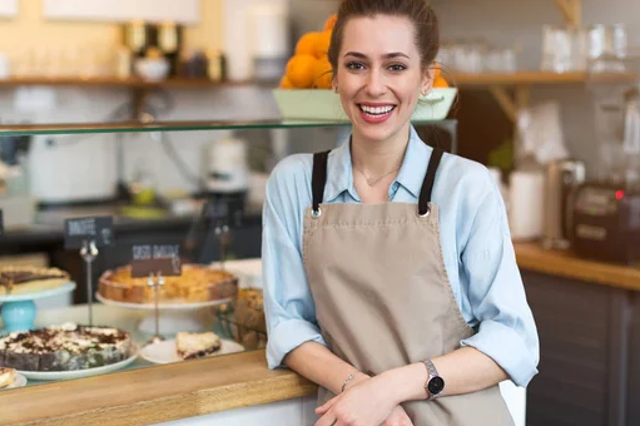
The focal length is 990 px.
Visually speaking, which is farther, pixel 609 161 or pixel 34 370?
pixel 609 161

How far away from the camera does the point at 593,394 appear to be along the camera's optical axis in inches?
122

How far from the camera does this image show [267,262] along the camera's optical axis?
5.71 ft

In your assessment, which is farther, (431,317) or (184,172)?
(184,172)

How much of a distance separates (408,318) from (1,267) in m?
0.99

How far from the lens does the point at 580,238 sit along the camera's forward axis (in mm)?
3208

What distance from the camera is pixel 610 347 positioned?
3.01 m

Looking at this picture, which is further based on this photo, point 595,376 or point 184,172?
point 184,172

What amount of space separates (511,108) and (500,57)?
24cm

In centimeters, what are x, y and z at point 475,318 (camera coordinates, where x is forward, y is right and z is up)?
(170, 27, -18)

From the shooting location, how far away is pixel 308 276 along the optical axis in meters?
1.71

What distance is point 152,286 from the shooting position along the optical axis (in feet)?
6.74

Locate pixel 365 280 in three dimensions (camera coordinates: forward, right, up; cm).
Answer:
(163, 7, -11)

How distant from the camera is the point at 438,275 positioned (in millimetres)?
1632

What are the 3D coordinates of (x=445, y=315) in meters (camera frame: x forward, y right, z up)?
(1.64, 0.21, -0.17)

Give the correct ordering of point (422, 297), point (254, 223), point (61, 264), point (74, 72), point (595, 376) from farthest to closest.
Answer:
point (74, 72) > point (61, 264) > point (595, 376) > point (254, 223) > point (422, 297)

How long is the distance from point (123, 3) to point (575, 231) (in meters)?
2.60

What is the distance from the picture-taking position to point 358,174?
5.71 feet

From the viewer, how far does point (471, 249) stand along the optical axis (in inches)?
65.0

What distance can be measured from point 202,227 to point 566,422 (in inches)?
57.2

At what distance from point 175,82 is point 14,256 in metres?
1.37

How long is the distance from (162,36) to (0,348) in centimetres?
323

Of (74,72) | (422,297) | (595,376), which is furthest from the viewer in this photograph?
(74,72)
